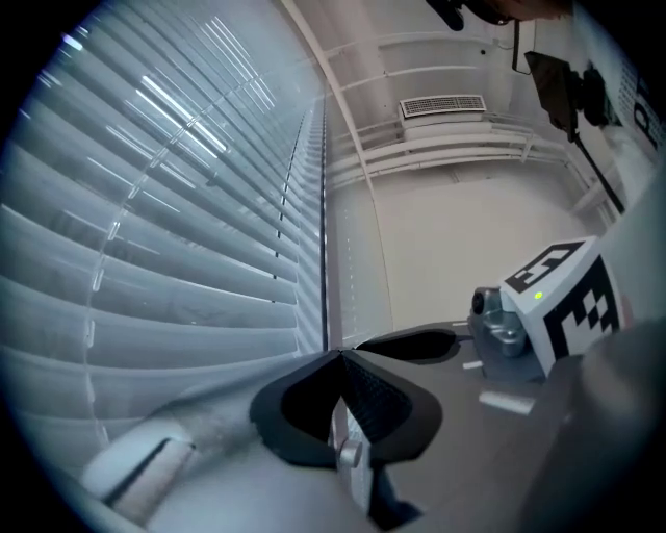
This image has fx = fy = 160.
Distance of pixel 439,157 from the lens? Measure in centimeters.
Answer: 137 centimeters
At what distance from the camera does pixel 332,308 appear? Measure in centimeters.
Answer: 15 centimeters
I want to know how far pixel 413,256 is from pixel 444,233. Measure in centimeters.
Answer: 45 centimeters
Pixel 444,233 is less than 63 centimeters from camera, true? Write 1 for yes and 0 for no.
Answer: 0
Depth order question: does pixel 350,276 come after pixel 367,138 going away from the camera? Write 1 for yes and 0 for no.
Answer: 0
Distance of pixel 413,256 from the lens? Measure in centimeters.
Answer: 153 centimeters
